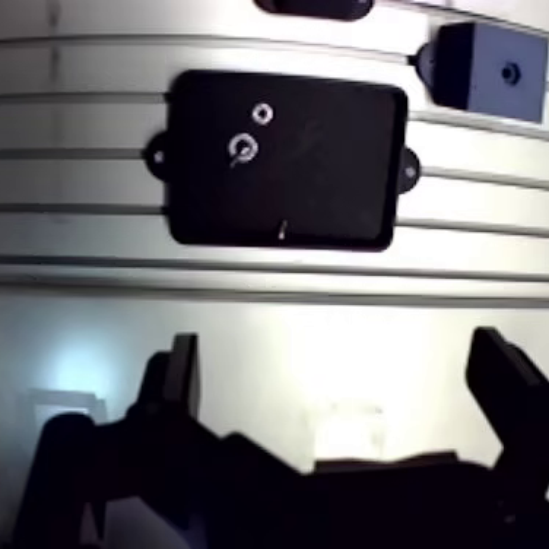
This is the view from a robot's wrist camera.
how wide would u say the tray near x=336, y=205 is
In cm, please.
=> 14.9
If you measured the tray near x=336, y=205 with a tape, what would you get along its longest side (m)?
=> 0.243
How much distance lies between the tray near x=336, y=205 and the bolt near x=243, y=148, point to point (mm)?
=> 98
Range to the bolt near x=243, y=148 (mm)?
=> 467
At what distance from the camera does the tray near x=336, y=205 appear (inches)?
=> 19.3
